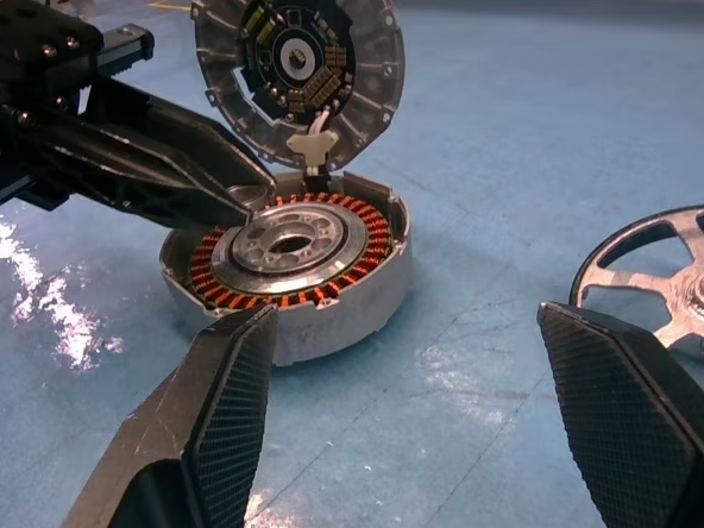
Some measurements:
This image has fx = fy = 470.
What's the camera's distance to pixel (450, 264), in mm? 206 millimetres
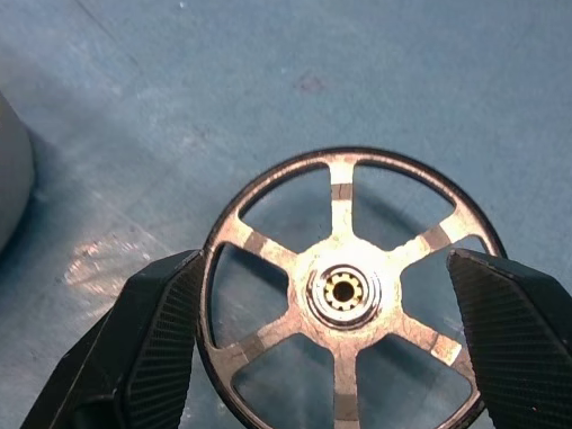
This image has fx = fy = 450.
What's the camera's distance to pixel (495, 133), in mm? 179 millimetres
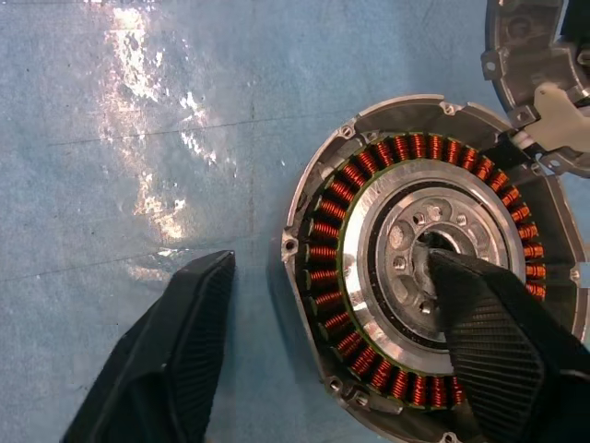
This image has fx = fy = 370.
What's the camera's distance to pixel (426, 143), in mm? 110 millimetres
